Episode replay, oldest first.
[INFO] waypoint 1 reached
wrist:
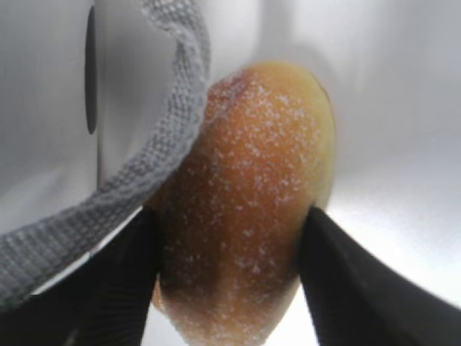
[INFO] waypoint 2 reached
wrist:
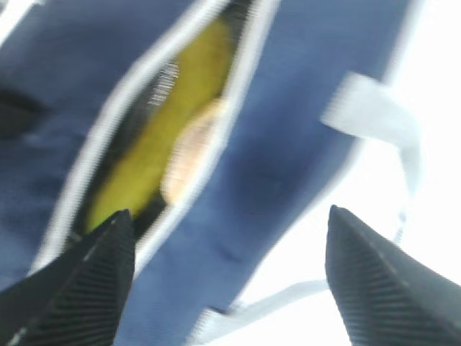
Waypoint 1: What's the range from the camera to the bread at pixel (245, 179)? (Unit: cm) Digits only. 10.0
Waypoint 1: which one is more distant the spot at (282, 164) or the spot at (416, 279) spot at (416, 279)
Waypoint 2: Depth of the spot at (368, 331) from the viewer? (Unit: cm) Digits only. 9.0
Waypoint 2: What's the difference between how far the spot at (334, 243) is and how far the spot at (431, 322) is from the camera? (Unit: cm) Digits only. 4.8
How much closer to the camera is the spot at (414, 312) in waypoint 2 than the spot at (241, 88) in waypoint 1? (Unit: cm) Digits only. 4.3
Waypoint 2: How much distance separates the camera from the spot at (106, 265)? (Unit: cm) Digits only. 9.6
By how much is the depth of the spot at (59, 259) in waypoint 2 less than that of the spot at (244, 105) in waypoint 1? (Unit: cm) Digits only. 2.1
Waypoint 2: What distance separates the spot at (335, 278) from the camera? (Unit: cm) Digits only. 11.2
